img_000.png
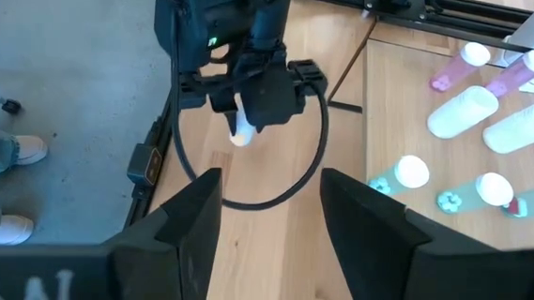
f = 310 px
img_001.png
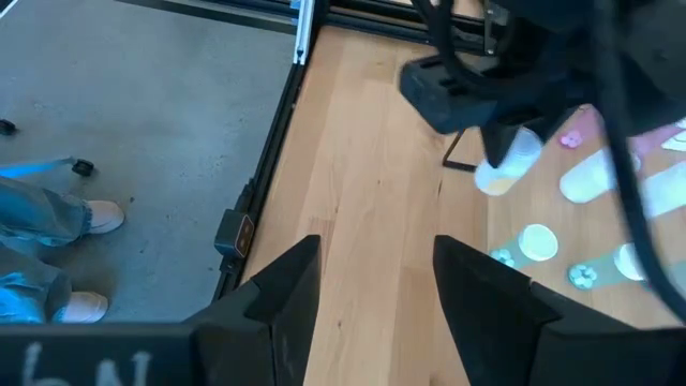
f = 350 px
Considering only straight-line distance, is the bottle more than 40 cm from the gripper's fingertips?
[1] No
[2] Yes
1
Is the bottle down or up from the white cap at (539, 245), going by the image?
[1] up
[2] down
1
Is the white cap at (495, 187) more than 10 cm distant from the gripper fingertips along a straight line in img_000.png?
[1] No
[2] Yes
2
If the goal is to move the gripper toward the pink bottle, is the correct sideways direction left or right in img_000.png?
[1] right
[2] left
1
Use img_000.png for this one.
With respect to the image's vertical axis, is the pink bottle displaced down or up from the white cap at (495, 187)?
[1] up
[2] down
1
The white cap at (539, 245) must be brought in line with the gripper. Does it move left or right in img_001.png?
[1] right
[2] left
2
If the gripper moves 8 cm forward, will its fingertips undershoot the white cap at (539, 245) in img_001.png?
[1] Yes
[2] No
1
